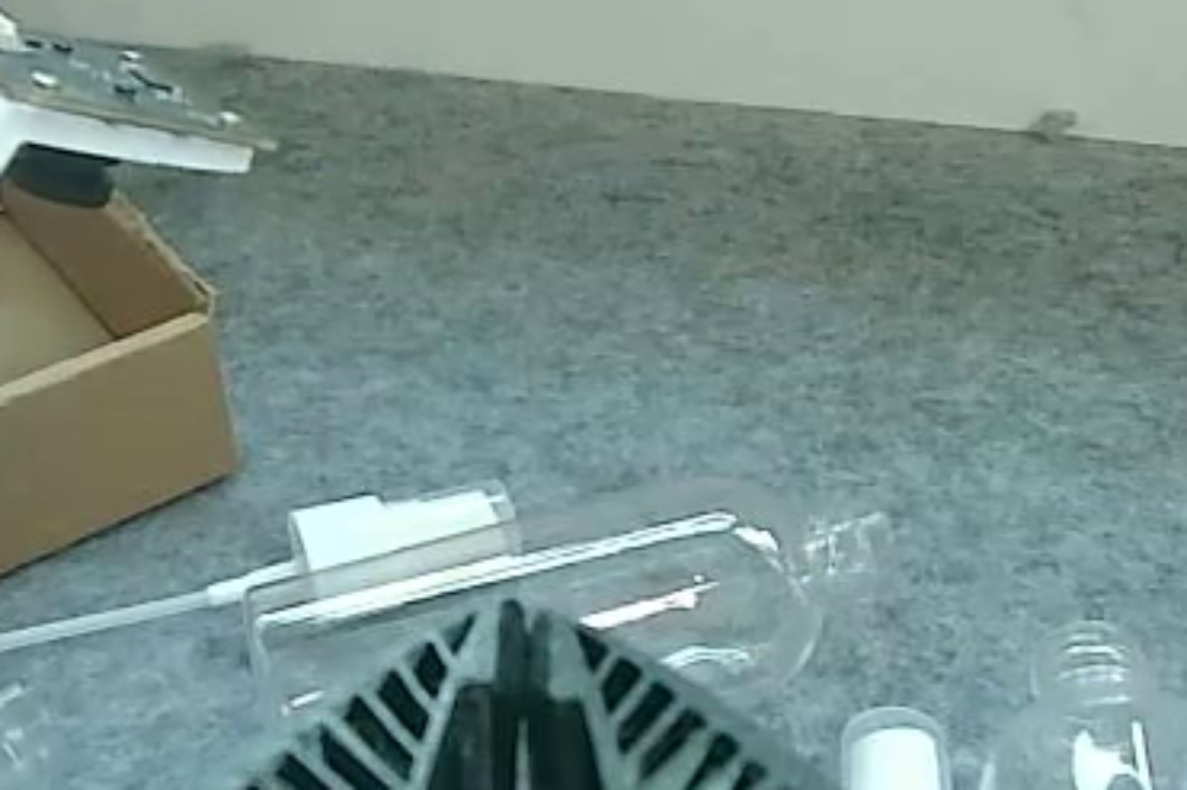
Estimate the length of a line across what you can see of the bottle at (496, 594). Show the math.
Physical size ≈ 11.8 cm
Edges: (250, 603), (855, 581)
Size in the image = √((855 - 250)² + (603 - 581)²) = 605 px
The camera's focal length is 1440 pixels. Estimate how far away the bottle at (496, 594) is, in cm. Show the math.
Depth = focal length × physical size / size in the image = 1440 × 11.8 / 605 = 28.1 cm
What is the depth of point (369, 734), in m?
0.11
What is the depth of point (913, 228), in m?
0.39
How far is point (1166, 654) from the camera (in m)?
0.27
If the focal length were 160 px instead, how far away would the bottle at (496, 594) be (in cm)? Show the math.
Depth = focal length × physical size / size in the image = 160 × 11.8 / 605 = 3.1 cm
